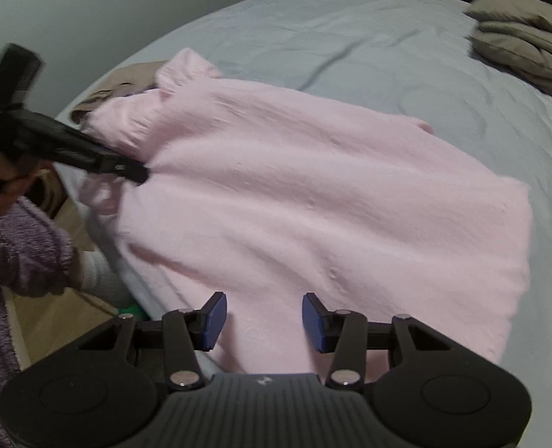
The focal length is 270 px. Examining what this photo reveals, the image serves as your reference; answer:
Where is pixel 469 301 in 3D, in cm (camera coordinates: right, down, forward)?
(11.0, 4.3, 12.2)

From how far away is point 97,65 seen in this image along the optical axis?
106.0cm

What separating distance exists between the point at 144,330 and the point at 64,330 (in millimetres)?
979

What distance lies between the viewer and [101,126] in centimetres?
23.6

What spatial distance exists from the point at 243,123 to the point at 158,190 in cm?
9.4

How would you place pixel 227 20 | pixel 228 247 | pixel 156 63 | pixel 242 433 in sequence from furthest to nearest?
pixel 227 20 → pixel 156 63 → pixel 228 247 → pixel 242 433

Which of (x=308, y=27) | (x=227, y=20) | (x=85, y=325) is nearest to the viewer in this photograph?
(x=308, y=27)

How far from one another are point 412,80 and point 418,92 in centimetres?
3.3

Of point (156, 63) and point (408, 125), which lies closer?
point (408, 125)

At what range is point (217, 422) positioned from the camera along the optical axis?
0.041 m

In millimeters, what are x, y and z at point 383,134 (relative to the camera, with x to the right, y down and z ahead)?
(82, -69, 190)

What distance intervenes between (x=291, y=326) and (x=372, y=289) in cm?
4.7

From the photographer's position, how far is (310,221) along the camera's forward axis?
0.564 feet

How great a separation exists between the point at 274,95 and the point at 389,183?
0.431ft

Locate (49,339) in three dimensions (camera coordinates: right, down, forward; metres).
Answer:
(-0.825, 0.413, 0.677)

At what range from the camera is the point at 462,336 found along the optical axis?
0.373 ft

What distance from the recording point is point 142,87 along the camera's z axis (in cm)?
36.2

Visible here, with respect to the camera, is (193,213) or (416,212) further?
(193,213)

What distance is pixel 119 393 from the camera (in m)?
0.044

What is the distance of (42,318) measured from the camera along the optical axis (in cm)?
72.7

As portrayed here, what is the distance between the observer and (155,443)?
33 millimetres

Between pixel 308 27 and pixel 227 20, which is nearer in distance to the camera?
pixel 308 27

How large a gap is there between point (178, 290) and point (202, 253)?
30mm
